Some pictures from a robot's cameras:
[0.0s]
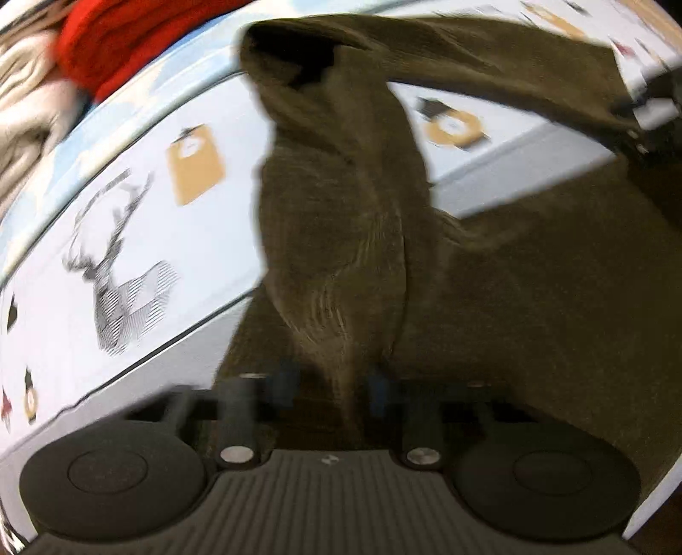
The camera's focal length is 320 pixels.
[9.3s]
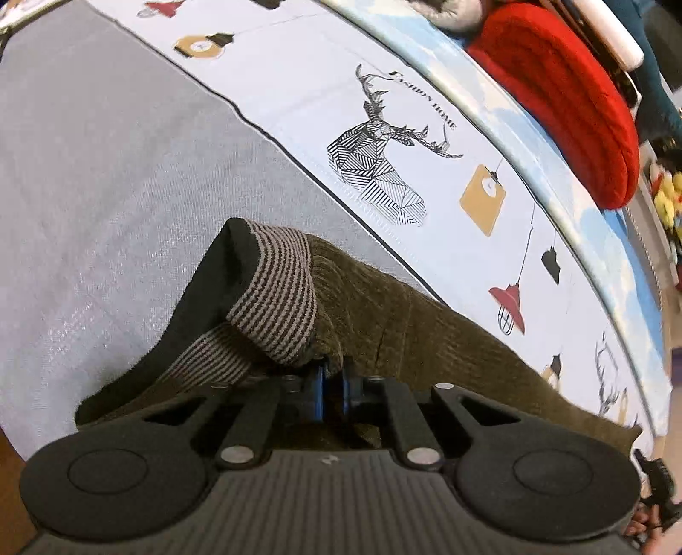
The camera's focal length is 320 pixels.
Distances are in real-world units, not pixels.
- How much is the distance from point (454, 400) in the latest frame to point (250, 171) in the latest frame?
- 23.4cm
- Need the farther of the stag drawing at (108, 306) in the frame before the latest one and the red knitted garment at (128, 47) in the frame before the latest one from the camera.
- the red knitted garment
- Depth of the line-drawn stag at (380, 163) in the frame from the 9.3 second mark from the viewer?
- 31.3cm
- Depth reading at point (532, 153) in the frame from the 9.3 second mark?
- 49.9cm
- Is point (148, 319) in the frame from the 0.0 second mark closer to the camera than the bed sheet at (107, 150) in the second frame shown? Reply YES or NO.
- NO
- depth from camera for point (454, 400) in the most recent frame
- 8.6cm
